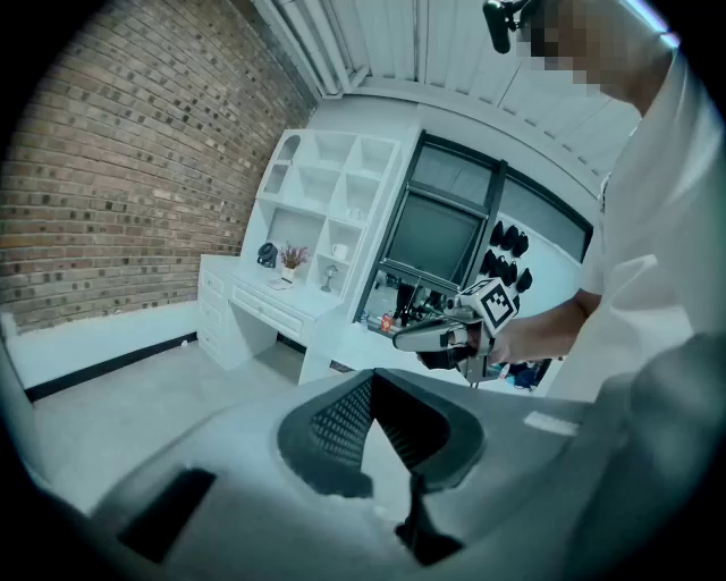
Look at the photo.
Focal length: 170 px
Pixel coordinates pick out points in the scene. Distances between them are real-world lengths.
The spot at pixel (478, 353) and the spot at pixel (247, 232) are 5.3 ft apart.
The spot at pixel (332, 295) has a depth from the camera of 3.8 ft.
The depth of the spot at pixel (247, 232) exceeds that of the spot at pixel (478, 353) by 3.3 ft.
Of the spot at pixel (454, 277) and the spot at pixel (214, 232), the more remote from the camera is the spot at pixel (454, 277).
The photo places the spot at pixel (463, 274) at a depth of 5.1 ft.
